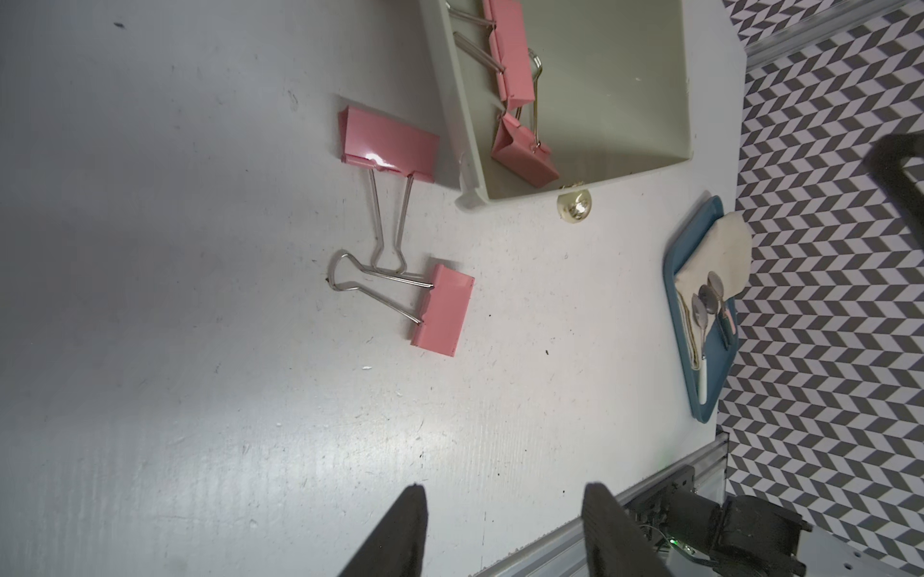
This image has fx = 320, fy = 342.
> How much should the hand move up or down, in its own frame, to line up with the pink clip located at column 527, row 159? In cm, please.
7.3 up
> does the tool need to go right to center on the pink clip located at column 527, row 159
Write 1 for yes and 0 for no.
1
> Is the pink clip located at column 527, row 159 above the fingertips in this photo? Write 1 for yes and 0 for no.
1
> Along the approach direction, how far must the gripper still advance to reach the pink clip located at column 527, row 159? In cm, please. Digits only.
18.1
